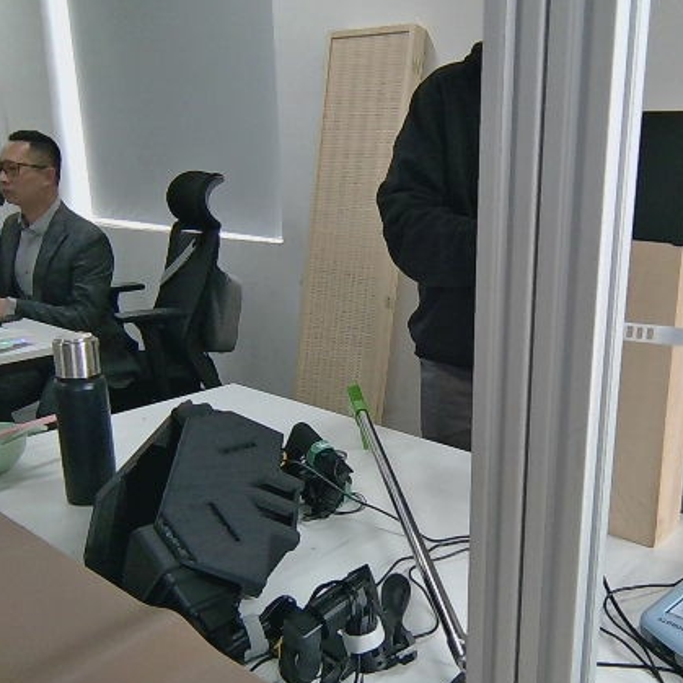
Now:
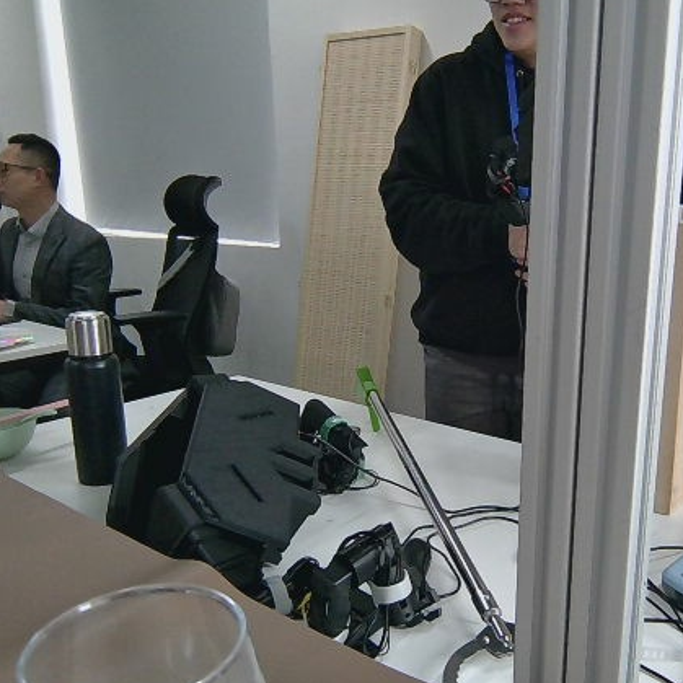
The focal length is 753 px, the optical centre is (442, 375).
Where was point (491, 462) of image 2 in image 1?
hidden
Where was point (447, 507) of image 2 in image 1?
[431, 536]
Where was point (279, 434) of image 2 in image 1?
[261, 467]
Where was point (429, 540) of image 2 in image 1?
[410, 573]
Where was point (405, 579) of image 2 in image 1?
[377, 627]
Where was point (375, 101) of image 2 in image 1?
[378, 100]
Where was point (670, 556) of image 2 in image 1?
[652, 595]
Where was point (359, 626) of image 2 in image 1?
[332, 672]
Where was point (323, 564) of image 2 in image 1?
[300, 605]
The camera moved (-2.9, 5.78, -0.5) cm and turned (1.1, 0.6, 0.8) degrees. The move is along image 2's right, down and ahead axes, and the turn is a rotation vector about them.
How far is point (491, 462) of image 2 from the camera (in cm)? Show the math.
Same point in image 1: hidden, so can't triangulate
Depth by eye ≈ 117.7 cm
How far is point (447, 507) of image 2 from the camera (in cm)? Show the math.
Same point in image 1: (431, 536)
Lens distortion: small
With the camera's turn undone = (431, 536) rotated by (-1.1, -0.6, -0.8) degrees = (425, 551)
Shift in y = 551 - 507 = 44 px
Pixels from centre = 551 - 375 = 176 px
Depth = (focal length × move down - pixels from centre × move ahead) / shift = (753 × 5.78 - 176 × (-0.5)) / 44 = (4352.34 - (-88)) / 44 = 4440.34 / 44 = 100.9 cm
